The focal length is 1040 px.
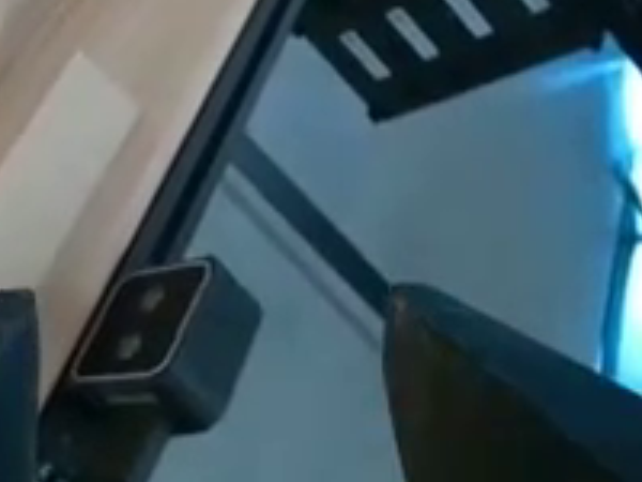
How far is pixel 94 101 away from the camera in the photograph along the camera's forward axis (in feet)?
1.18

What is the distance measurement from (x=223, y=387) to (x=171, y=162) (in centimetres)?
11.3

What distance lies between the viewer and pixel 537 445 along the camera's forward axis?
8.0 cm

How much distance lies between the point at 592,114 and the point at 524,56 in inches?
72.96

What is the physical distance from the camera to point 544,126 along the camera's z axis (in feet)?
7.55

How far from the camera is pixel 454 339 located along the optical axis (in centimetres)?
9.5

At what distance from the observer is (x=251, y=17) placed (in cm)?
43.4

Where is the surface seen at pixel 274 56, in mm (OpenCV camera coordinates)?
(-21, -78, 437)

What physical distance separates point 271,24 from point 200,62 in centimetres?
5.1

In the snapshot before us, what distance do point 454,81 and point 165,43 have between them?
36.6cm

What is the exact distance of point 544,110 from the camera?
2.32m

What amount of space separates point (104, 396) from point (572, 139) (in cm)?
218.4

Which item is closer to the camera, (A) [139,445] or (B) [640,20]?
(A) [139,445]

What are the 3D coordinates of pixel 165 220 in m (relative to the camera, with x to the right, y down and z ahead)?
(-0.056, -0.007, 0.371)

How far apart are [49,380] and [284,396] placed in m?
1.26

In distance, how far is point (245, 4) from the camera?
43.3 cm

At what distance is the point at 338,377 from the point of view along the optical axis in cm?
166.2

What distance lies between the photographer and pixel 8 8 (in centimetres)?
33.9

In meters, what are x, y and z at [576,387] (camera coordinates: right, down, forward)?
(0.019, 0.011, 0.086)
